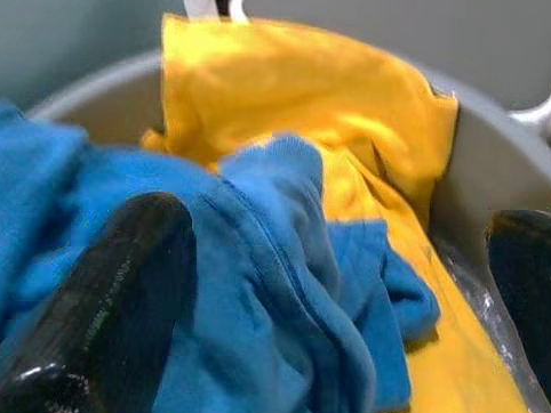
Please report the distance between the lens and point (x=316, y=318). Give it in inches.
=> 5.1
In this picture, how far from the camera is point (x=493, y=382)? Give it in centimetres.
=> 20.2
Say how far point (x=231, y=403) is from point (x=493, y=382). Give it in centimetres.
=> 14.8
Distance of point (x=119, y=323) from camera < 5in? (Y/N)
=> Y
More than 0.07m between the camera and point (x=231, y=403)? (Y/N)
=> Y
